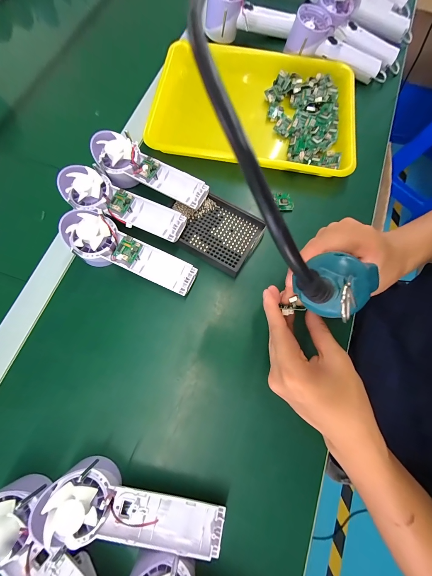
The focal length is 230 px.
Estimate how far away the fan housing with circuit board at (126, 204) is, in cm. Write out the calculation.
Opposite edges: (57, 174), (180, 237)
True size ≈ 19.1 cm
Size in pixels = √((180 - 57)² + (237 - 174)²) = 138 px
Depth = focal length × true size / size in pixels = 230 × 19.1 / 138 = 31.8 cm
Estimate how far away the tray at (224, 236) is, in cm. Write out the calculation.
Opposite edges: (174, 202), (253, 253)
True size ≈ 13.7 cm
Size in pixels = √((253 - 174)² + (253 - 202)²) = 94 px
Depth = focal length × true size / size in pixels = 230 × 13.7 / 94 = 33.5 cm
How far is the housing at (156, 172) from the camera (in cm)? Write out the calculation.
Opposite edges: (90, 139), (201, 205)
True size ≈ 18.7 cm
Size in pixels = √((201 - 90)² + (205 - 139)²) = 129 px
Depth = focal length × true size / size in pixels = 230 × 18.7 / 129 = 33.3 cm
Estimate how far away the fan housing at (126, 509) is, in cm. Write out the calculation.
Opposite edges: (36, 503), (226, 512)
True size ≈ 19.1 cm
Size in pixels = √((226 - 36)² + (512 - 503)²) = 190 px
Depth = focal length × true size / size in pixels = 230 × 19.1 / 190 = 23.1 cm
